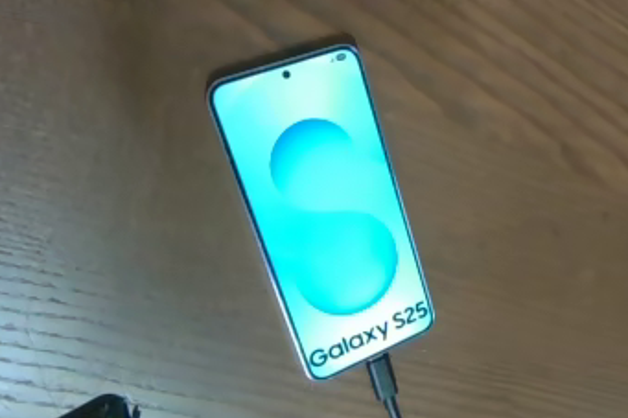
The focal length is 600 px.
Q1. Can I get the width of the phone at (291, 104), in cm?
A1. roughly 6.8cm

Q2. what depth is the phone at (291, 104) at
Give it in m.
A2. roughly 0.258m

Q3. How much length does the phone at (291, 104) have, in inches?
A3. roughly 5.7in

